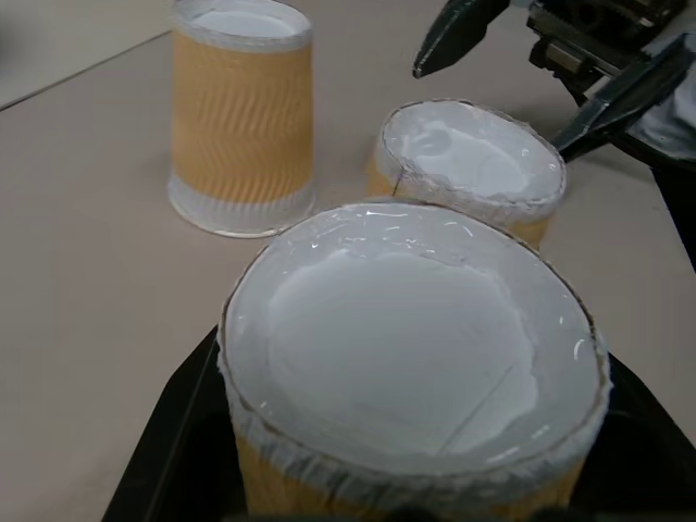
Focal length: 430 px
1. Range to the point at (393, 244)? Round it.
approximately 7 centimetres
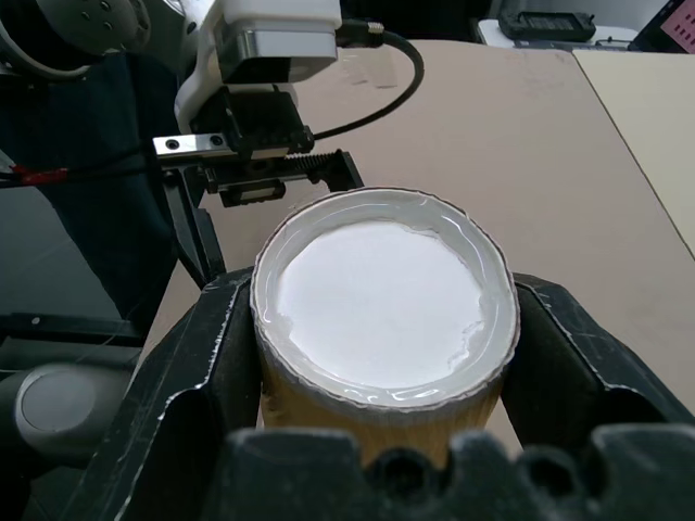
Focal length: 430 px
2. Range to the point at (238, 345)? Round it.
approximately 7 centimetres
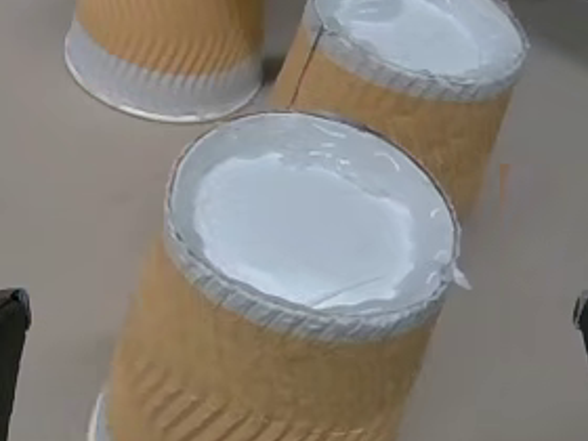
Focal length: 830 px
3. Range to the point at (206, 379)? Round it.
approximately 14 centimetres
